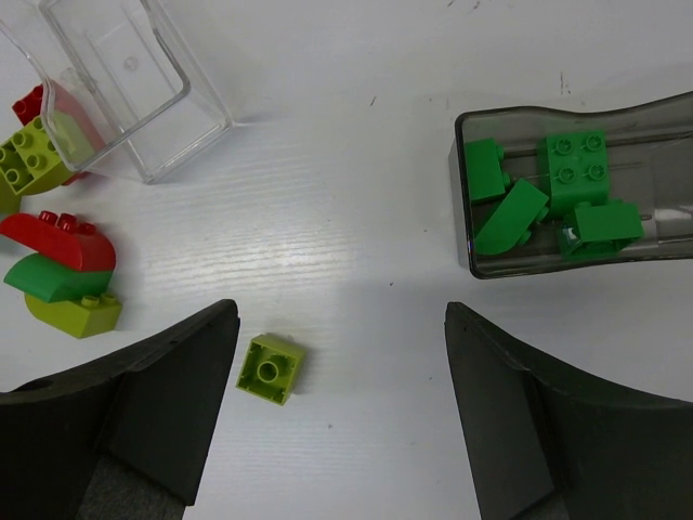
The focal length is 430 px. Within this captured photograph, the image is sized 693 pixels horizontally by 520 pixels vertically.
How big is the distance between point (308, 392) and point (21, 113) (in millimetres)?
262

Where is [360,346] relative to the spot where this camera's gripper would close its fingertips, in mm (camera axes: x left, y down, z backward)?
(-8, 38, -122)

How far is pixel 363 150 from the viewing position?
27.2 centimetres

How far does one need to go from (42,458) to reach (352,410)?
0.228m

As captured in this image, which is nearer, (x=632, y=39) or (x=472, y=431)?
(x=472, y=431)

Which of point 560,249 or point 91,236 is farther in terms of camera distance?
point 91,236

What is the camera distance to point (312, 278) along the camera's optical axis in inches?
10.81

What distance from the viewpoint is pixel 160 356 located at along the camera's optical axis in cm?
9.3

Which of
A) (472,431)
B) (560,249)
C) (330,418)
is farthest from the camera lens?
(330,418)

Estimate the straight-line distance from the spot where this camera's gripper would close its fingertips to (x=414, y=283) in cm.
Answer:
12.6

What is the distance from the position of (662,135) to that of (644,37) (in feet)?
0.200

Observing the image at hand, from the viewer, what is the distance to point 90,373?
3.26 inches

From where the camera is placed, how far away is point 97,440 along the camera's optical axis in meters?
0.070

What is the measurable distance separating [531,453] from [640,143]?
247 millimetres

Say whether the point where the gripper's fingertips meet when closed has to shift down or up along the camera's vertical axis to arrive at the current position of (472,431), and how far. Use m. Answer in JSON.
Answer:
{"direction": "down", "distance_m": 0.029}

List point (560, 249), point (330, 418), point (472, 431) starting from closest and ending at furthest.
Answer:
1. point (472, 431)
2. point (560, 249)
3. point (330, 418)

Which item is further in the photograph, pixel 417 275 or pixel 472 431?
pixel 417 275

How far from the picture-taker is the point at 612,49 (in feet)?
0.839

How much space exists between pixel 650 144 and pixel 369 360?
8.46 inches

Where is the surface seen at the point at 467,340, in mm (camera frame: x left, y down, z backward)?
(-32, 24, -121)

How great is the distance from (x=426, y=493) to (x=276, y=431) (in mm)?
103

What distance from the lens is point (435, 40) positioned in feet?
0.875

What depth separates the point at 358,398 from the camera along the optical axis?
0.272 metres

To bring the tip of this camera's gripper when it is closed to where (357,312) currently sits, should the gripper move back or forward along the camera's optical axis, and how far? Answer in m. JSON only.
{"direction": "forward", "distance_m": 0.123}

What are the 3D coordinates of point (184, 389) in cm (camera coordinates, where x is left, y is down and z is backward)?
(4.3, 3.3, -10.5)

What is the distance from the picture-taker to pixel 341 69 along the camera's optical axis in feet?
0.896

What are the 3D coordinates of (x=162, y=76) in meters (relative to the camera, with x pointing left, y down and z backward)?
(0.131, -0.122, -0.285)
